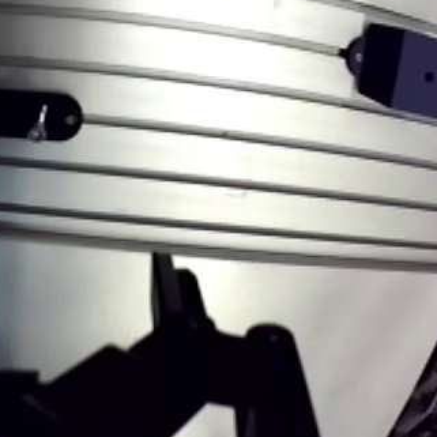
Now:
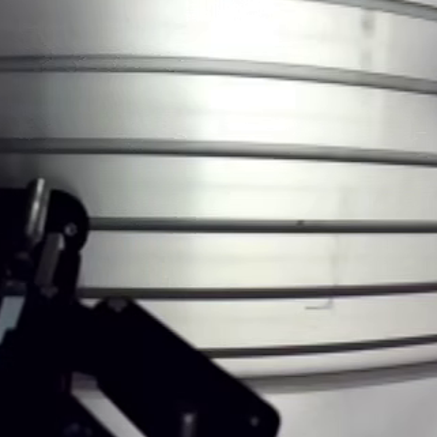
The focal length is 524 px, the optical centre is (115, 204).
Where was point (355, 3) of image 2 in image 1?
out of view
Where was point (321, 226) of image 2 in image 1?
[239, 136]
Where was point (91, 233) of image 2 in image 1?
[83, 125]
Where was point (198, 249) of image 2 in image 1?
[155, 143]
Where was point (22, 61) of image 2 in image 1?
[48, 10]
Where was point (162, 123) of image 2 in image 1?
[135, 56]
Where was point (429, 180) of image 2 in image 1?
[320, 113]
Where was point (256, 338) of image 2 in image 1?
[191, 213]
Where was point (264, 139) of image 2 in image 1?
[201, 72]
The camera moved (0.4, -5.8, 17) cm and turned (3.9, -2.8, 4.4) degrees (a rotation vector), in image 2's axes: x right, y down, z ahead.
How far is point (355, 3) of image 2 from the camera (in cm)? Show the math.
Same point in image 1: out of view, so can't triangulate
Depth ≈ 28.4 cm
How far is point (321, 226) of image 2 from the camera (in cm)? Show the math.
Same point in image 1: (239, 136)
Lens distortion: too large to triangulate
Depth ≈ 33.3 cm
